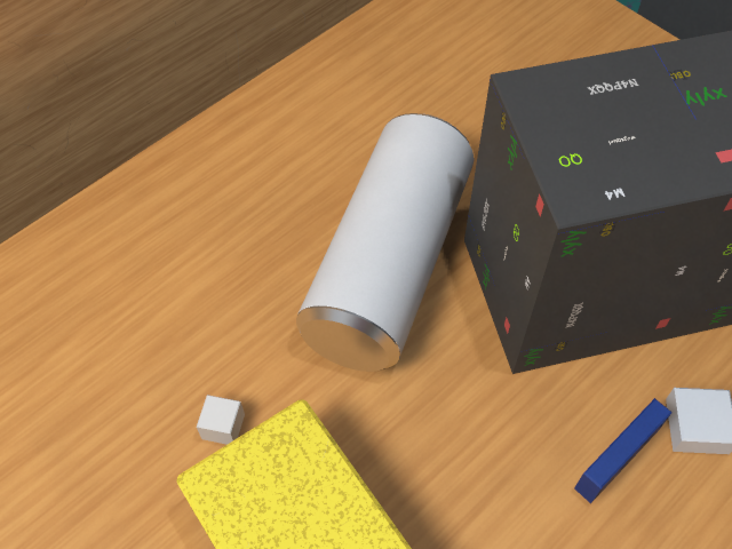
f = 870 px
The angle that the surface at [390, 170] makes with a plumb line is 72°.
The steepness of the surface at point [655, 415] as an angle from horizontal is 1°.
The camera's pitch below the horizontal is 58°.
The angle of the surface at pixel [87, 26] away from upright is 0°.
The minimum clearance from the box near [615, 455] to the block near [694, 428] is 0.5 centimetres.
